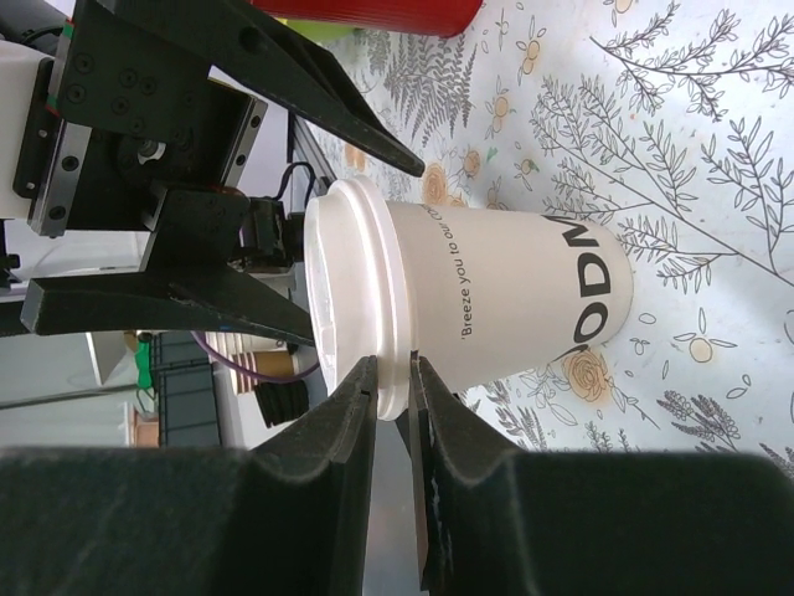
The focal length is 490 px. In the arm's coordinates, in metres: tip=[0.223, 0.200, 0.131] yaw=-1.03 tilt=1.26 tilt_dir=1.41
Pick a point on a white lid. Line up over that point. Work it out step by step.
White lid: pixel (354, 260)
Going straight down, the gripper lands at: (395, 365)
Error right in the image ≈ -0.015 m
Error up in the image ≈ 0.031 m
Image right, in the arm's axes = (cos(yaw), sin(yaw)) = (cos(-1.03), sin(-1.03)) = (0.515, -0.857)
Image up, in the arm's axes = (-sin(yaw), cos(yaw)) = (0.857, 0.515)
Move = error right · image right + error up · image up = -0.015 · (0.515, -0.857) + 0.031 · (0.857, 0.515) = (0.019, 0.029) m
Goal = tip + move = (0.223, 0.200) + (0.019, 0.029) = (0.242, 0.229) m
Distance to move = √(0.019² + 0.029²) = 0.035 m
Already lined up (within 0.02 m)? 0.035 ≥ 0.02, so no
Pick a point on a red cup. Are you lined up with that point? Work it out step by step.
Red cup: pixel (426, 18)
Going straight down, the gripper lands at: (395, 365)
Error right in the image ≈ -0.163 m (measured in the arm's xy plane; from this camera angle, the point appears right of the landing spot)
Error up in the image ≈ 0.158 m
Image right, in the arm's axes = (cos(yaw), sin(yaw)) = (cos(-1.03), sin(-1.03)) = (0.515, -0.857)
Image up, in the arm's axes = (-sin(yaw), cos(yaw)) = (0.857, 0.515)
Move = error right · image right + error up · image up = -0.163 · (0.515, -0.857) + 0.158 · (0.857, 0.515) = (0.051, 0.221) m
Goal = tip + move = (0.223, 0.200) + (0.051, 0.221) = (0.274, 0.421) m
Distance to move = √(0.051² + 0.221²) = 0.227 m
Lined up (within 0.02 m)? 0.227 ≥ 0.02, so no
